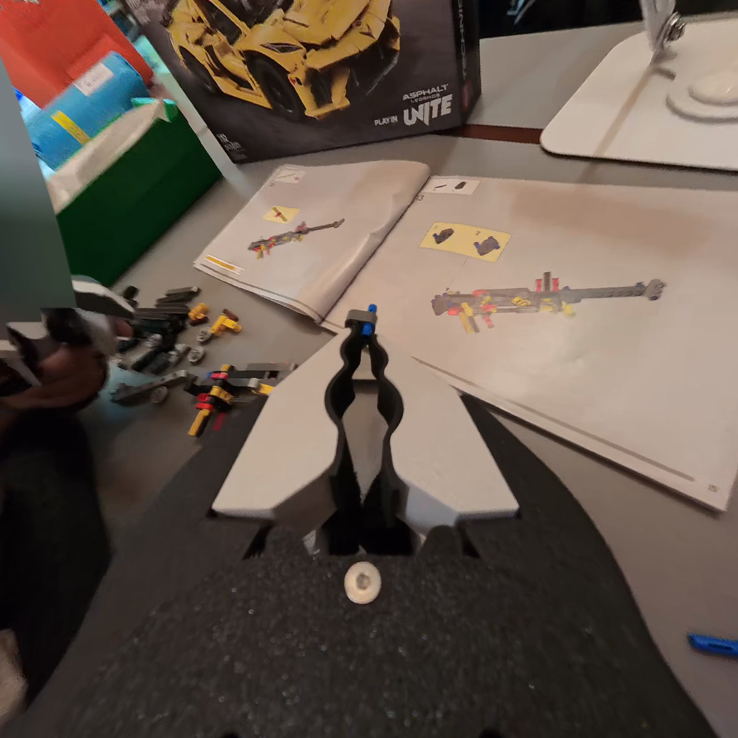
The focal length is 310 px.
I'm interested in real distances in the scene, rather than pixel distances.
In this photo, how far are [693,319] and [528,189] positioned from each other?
0.156 metres

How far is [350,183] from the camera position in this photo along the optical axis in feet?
1.156

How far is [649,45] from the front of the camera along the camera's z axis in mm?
253

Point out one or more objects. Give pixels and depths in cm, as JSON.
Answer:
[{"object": "open paper instruction booklet", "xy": [559, 359], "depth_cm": 19.1}]

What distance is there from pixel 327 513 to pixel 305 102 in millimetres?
471

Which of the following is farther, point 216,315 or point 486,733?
point 216,315

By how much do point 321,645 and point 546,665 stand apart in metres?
0.030

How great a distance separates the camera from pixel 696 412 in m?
0.155

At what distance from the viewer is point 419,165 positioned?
0.304 metres

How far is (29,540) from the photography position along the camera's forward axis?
0.261 meters

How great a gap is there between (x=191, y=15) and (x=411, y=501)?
0.540 m

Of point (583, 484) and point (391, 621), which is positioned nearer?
point (391, 621)

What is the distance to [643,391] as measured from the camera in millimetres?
167

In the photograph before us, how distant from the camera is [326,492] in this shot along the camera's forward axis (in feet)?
0.227

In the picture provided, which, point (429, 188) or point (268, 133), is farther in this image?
point (268, 133)

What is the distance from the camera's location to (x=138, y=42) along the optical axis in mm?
1141

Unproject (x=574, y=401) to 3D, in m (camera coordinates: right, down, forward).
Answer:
(0.118, 0.019, 0.177)

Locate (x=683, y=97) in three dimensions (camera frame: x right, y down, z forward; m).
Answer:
(0.240, -0.207, 0.236)
